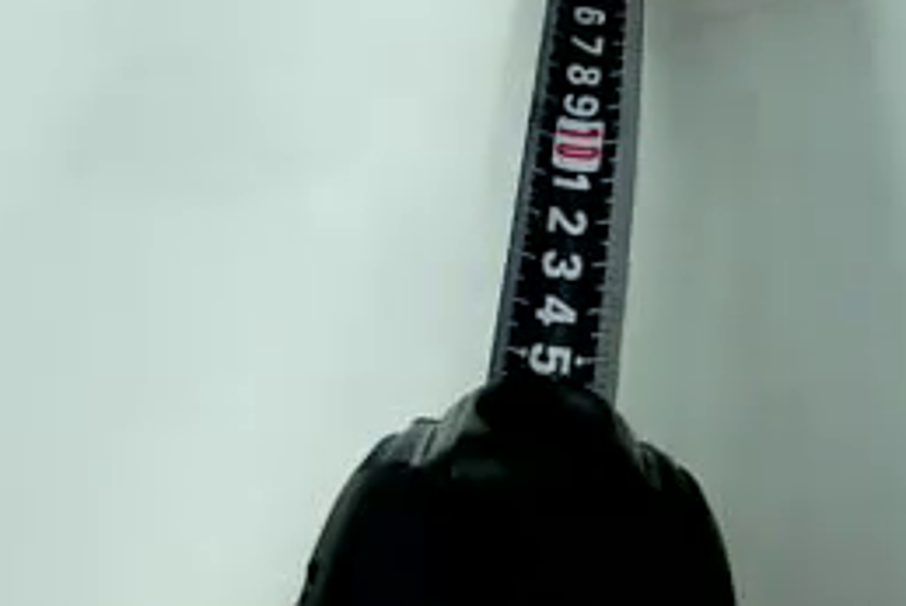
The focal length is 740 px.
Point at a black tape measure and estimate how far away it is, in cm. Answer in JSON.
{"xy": [578, 169], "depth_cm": 15.3}
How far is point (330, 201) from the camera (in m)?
0.164
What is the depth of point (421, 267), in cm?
16.0
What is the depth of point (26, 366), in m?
0.144
